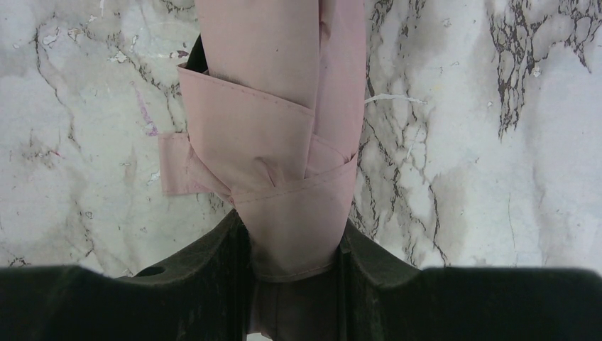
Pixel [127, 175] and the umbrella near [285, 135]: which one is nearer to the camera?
the umbrella near [285, 135]

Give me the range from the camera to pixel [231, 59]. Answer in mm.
90 mm

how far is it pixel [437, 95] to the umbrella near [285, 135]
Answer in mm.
106 mm

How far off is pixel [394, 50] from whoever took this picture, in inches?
6.0 in

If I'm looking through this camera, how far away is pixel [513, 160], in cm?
17.0 cm

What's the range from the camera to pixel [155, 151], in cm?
15.1 cm

